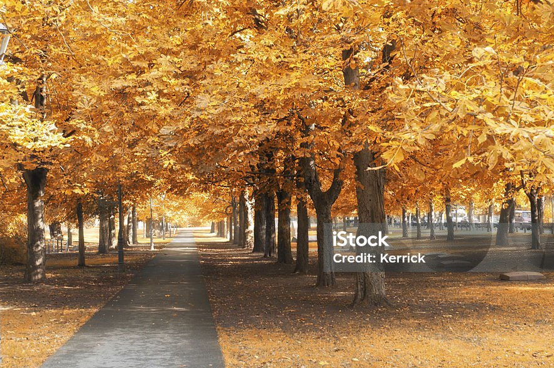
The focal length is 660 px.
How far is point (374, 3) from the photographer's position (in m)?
7.50

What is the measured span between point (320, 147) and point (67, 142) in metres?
6.89

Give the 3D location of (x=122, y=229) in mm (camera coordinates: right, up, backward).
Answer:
(-7144, -2110, -30625)

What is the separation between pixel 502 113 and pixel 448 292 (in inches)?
549

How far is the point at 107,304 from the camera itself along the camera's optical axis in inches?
663

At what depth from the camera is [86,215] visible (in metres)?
39.5

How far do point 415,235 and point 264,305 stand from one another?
4871 centimetres

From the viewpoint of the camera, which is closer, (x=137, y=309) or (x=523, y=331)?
(x=523, y=331)

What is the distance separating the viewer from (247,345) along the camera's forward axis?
432 inches

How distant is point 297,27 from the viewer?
45.9 ft

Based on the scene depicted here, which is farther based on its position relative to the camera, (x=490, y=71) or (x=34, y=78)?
(x=34, y=78)

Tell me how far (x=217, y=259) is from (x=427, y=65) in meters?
26.5

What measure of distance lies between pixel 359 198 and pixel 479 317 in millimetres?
3701

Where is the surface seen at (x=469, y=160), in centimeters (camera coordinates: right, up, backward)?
(182, 22, -633)

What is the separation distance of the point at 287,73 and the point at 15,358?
269 inches

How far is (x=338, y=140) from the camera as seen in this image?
14723mm

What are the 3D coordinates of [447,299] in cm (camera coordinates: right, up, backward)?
(444, -302, -1746)

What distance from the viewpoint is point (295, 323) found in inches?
534

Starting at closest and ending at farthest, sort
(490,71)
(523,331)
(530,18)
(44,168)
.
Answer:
(490,71)
(530,18)
(523,331)
(44,168)

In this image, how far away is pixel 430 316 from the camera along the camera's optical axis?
46.7 ft

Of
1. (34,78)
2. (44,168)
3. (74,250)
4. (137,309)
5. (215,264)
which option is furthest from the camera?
(74,250)

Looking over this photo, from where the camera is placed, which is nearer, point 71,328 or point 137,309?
point 71,328

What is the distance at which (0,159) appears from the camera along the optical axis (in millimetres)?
18015
